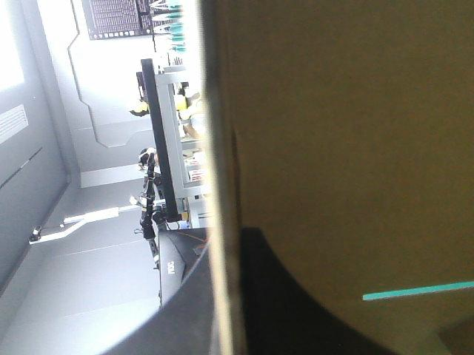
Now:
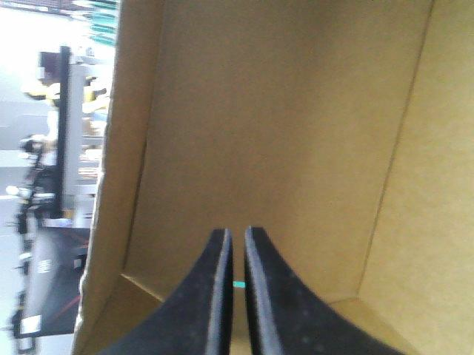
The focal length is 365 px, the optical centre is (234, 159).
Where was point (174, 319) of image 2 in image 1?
on the gripper
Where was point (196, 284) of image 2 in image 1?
on the gripper
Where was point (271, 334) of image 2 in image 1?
on the gripper
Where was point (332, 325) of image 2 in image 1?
on the gripper
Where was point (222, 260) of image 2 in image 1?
on the gripper
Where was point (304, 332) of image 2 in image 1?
on the gripper
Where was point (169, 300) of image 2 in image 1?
on the gripper
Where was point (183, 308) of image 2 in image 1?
on the gripper
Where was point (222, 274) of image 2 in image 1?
on the gripper
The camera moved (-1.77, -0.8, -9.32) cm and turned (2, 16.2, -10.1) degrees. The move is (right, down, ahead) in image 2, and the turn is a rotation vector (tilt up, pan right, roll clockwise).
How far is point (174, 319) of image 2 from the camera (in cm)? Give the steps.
Match in image 1: it moves with the camera, so can't triangulate
Depth ≈ 6.9 cm
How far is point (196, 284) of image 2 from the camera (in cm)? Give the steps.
Match in image 1: it moves with the camera, so can't triangulate
Depth ≈ 8.3 cm
